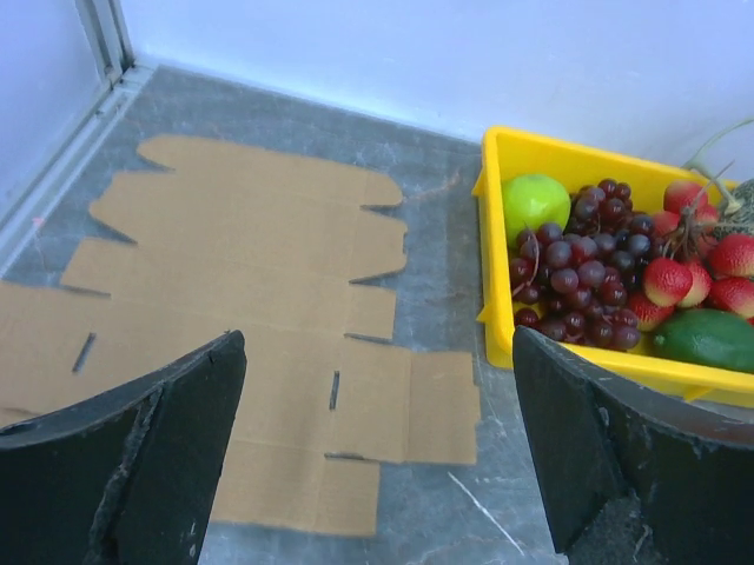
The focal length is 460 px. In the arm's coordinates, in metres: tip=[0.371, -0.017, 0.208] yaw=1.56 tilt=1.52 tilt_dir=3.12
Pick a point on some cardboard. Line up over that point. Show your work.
Cardboard: pixel (255, 240)
Spot straight below the gripper: (327, 488)
Offset right in the image ≈ -0.077 m
Offset up in the image ≈ 0.193 m
Image right, in the arm's axes = (cos(yaw), sin(yaw)) = (cos(1.56), sin(1.56)) = (0.011, 1.000)
Image up, in the arm's axes = (-sin(yaw), cos(yaw)) = (-1.000, 0.011)
Move = offset right × image right + offset up × image up = -0.077 × (0.011, 1.000) + 0.193 × (-1.000, 0.011) = (-0.194, -0.075) m
Target = tip + move = (0.371, -0.017) + (-0.194, -0.075) = (0.177, -0.092) m
Length of the move = √((-0.194)² + (-0.075)²) = 0.208 m
Lined up before the move (within 0.02 m)? 0.208 ≥ 0.02, so no
